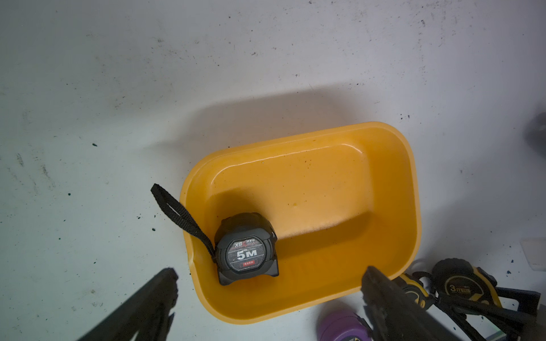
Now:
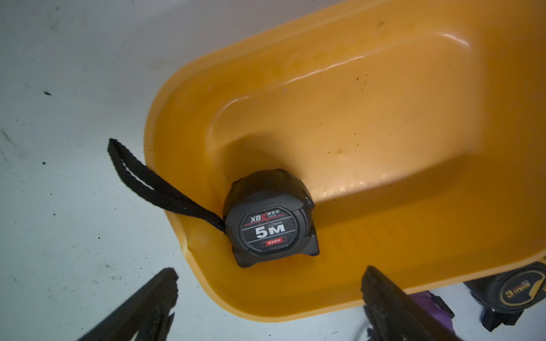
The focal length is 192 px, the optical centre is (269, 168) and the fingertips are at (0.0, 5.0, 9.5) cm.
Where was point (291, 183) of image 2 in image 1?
[263, 221]
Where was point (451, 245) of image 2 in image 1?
[361, 268]
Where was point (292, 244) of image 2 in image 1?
[261, 265]
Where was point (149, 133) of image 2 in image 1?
[187, 183]
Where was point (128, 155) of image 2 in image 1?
[167, 195]
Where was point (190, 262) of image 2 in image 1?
[193, 272]
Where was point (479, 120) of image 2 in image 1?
[372, 192]
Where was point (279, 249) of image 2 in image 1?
[251, 269]
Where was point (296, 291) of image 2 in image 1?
[261, 303]
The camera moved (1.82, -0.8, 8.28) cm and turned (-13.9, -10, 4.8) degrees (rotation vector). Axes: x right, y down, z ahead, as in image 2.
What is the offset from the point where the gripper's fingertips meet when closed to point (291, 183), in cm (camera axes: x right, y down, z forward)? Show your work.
In image 1: (263, 221)
Lens distortion: small, but non-square pixels can throw off triangulation
Depth by eye ≈ 14.0 cm
Right of the camera = (x − centre x) × depth / focal length = (291 − 269) × 14.0 / 192 = 1.6 cm
Down from the camera = (y − centre y) × depth / focal length = (183 − 168) × 14.0 / 192 = 1.1 cm
From the fingertips = (right, down, depth) − fingertips = (1.6, 1.1, 14.0) − (0.0, 5.0, 9.5) = (1.6, -3.9, 4.5) cm
Between the fingers? no
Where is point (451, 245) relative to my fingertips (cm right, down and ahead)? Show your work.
In image 1: (361, 268)
Lens distortion: small
With the camera's turn undone = (361, 268) rotated by (13.9, 10, -4.8) degrees = (402, 212)
Disparity in x = 402 − 451 = -49 px
Pixels from centre = 402 − 269 = 133 px
Depth = (focal length × move right − pixels from centre × move ahead) / disparity = (192 × 1.82 − 133 × 8.28) / (-49) = (349.44 − 1101.24) / (-49) = -751.8 / (-49) = 15.3 cm
Right of the camera ≈ 14.6 cm
Down from the camera ≈ 5.8 cm
From the fingertips = (right, down, depth) − fingertips = (14.6, 5.8, 15.3) − (0.0, 5.0, 9.5) = (14.6, 0.8, 5.8) cm
Between the fingers? no
